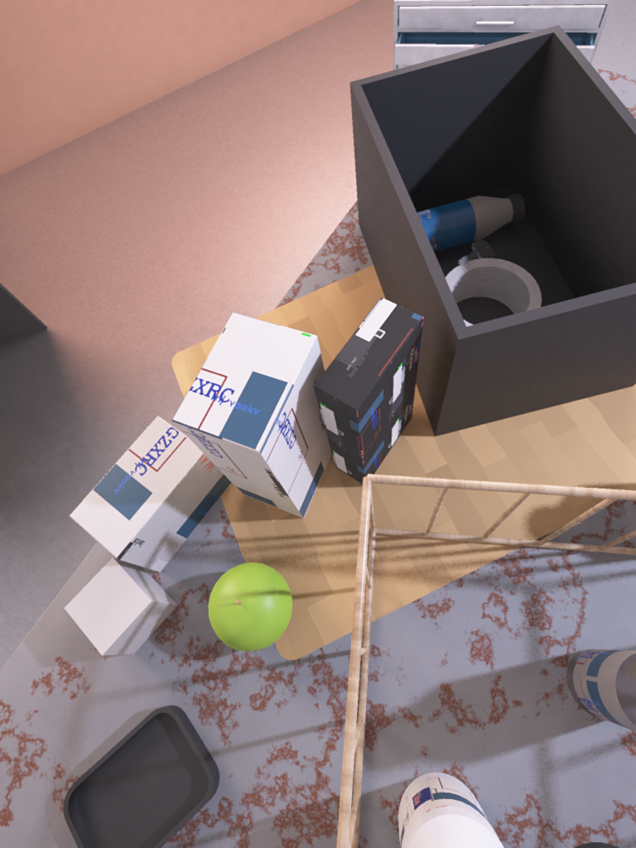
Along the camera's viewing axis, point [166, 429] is 0.424 meters out.
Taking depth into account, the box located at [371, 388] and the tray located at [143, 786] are 0.365 meters apart.
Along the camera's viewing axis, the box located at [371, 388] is 0.316 meters out.
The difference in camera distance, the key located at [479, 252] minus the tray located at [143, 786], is 0.119 meters.
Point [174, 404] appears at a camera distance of 1.629 meters.
